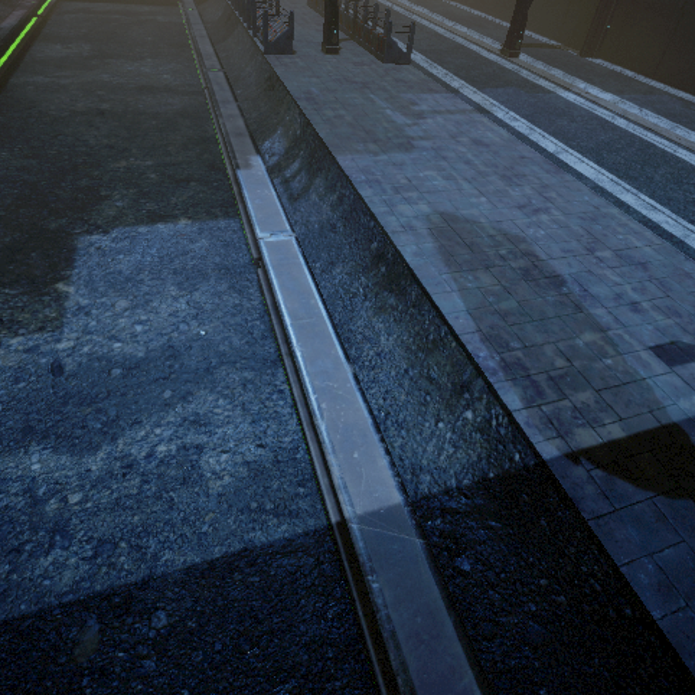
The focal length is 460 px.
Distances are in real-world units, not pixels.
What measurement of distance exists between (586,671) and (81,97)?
17309mm

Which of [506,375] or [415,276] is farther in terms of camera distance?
[415,276]

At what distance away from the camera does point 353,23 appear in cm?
1715

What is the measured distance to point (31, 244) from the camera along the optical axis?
8326 millimetres

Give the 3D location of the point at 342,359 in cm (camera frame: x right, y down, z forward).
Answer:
(-6, 13, 598)

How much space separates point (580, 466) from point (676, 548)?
0.98m

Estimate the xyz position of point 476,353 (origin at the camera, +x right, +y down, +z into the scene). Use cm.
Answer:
(161, 6, 574)

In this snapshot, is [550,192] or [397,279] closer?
[397,279]

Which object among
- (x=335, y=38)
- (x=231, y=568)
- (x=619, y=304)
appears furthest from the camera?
(x=335, y=38)

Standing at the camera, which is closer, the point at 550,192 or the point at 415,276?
the point at 415,276

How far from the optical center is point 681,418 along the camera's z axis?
17.3 feet

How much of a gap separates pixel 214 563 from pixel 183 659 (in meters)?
0.81

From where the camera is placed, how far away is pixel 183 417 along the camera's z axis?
19.9 feet

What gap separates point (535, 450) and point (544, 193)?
20.7 feet

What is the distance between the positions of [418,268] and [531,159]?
5660mm

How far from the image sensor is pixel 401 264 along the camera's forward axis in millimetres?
7181

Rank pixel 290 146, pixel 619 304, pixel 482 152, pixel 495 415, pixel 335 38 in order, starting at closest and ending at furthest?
pixel 495 415 → pixel 619 304 → pixel 482 152 → pixel 290 146 → pixel 335 38

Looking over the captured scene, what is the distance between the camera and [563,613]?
4.34 meters

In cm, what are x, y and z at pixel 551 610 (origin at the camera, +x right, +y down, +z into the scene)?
(188, 239, 441)

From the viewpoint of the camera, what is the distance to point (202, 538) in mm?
5054

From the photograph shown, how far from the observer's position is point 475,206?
846 centimetres

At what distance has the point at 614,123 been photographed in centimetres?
1278

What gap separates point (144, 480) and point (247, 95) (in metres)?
13.2
